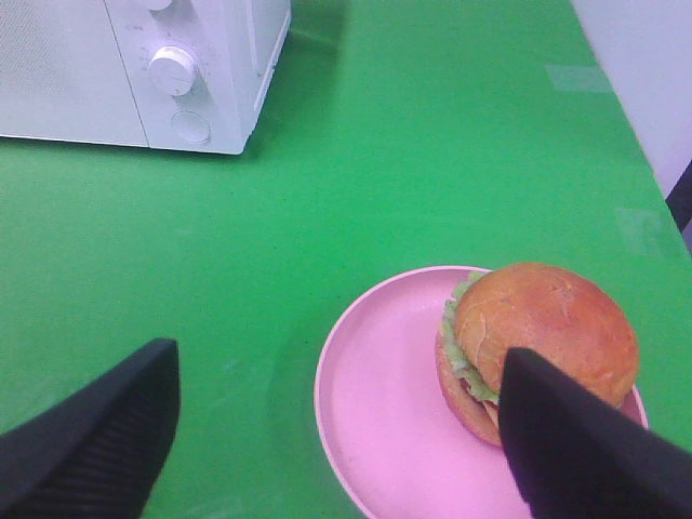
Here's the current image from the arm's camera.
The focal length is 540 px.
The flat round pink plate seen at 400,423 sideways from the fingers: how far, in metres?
Close to 0.041 m to the right.
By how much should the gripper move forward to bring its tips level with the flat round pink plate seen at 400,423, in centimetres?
About 19.6 cm.
